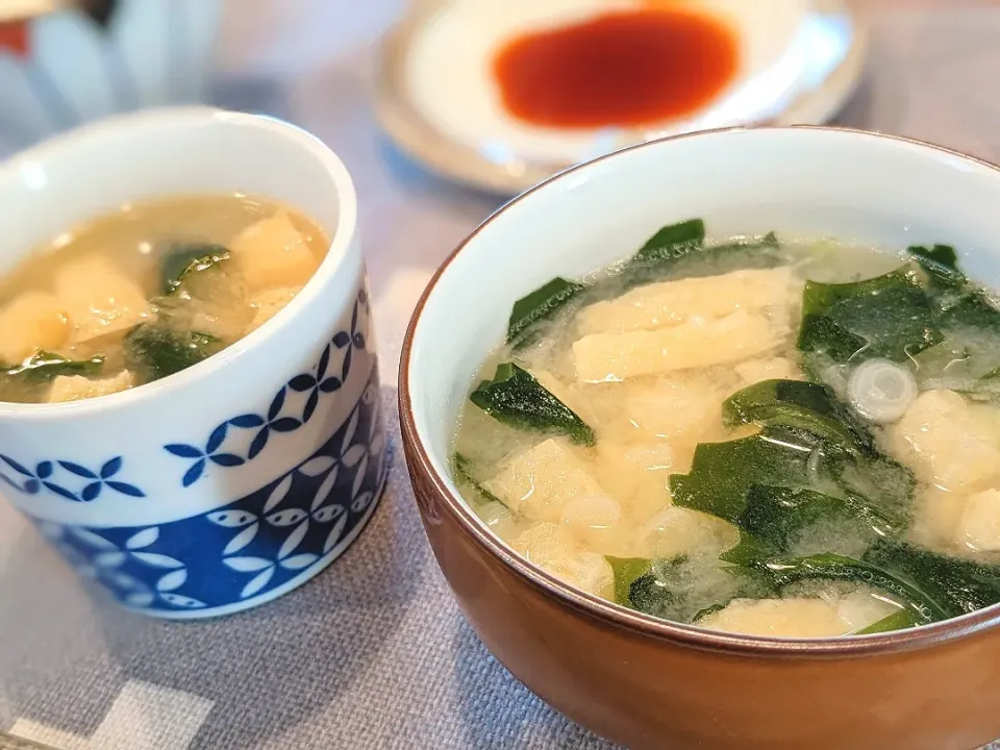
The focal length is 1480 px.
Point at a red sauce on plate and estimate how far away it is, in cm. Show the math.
Pixel: (617, 69)
Endpoints: (498, 83), (738, 52)
Span in pixels = sqrt((738 - 498)^2 + (83 - 52)^2) = 242 px
True span: about 6.2 cm
Distance from the camera = focal length * true span / span in pixels = 1480 * 6.2 / 242 = 37.9 cm
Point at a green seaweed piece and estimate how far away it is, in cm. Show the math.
Pixel: (857, 576)
Endpoints: (759, 564), (951, 609)
Span in pixels = sqrt((951 - 759)^2 + (609 - 564)^2) = 197 px
True span: about 2.8 cm
Distance from the camera = focal length * true span / span in pixels = 1480 * 2.8 / 197 = 21.0 cm
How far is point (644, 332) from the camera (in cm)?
25.2
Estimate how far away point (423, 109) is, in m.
0.359
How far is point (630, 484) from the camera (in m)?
0.230
